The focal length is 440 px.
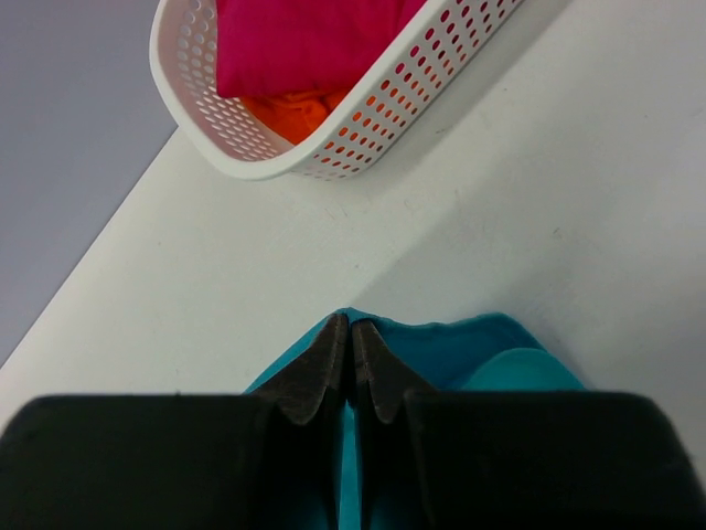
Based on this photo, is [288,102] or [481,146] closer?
[481,146]

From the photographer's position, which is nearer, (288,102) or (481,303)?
(481,303)

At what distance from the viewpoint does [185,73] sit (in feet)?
1.13

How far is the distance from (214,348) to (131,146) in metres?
0.23

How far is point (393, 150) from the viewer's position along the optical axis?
311 millimetres

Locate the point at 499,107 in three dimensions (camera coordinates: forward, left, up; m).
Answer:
(0.276, -0.095, 0.100)

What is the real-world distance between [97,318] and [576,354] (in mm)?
464

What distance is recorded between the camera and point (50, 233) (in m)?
0.47

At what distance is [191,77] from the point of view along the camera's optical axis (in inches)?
13.58

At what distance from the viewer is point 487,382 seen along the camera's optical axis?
22.8cm

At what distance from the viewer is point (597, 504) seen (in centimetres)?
2.8

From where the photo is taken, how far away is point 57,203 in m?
0.45

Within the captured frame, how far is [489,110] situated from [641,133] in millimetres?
87

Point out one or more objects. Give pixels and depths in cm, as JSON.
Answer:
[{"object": "teal cloth", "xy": [495, 352], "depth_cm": 23.4}, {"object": "orange cloth", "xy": [298, 110], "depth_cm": 34.8}, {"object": "red-pink cloth", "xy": [298, 45], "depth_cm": 29.9}, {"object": "basket", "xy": [364, 138], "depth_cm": 27.5}]

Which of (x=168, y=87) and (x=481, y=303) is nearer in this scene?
(x=481, y=303)

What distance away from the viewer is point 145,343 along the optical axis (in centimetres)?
42.0

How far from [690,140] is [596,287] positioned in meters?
0.09

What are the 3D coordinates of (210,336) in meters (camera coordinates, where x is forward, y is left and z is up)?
(0.375, 0.122, -0.063)
